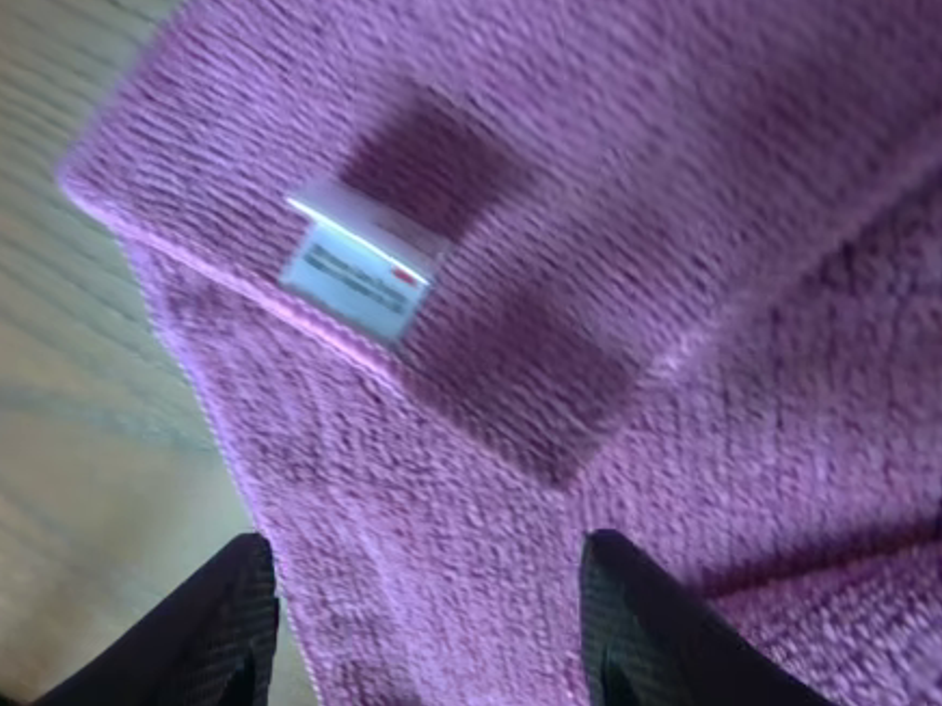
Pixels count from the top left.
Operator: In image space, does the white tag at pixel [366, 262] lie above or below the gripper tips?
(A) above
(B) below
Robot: A
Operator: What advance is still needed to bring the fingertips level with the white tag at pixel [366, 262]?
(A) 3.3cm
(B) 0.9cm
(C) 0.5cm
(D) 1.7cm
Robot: A
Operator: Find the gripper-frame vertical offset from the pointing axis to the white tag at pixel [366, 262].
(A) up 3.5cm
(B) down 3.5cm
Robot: A
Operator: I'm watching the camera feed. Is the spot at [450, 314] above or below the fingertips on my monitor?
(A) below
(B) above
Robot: B
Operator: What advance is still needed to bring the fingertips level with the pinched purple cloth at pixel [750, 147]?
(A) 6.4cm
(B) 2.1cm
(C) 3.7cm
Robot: B
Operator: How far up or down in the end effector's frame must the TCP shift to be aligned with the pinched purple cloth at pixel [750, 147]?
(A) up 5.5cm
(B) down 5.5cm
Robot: A
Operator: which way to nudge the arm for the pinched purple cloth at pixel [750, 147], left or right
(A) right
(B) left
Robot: A
